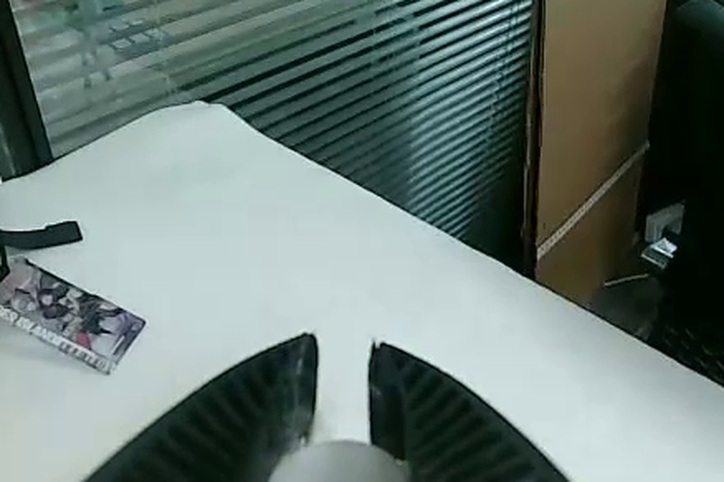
how long the small printed card near (35,301) is? A rough figure will do.
0.09 m.
Please tell me the depth of the small printed card near (35,301) as seen from the camera. A rough figure will do.
0.49 m.
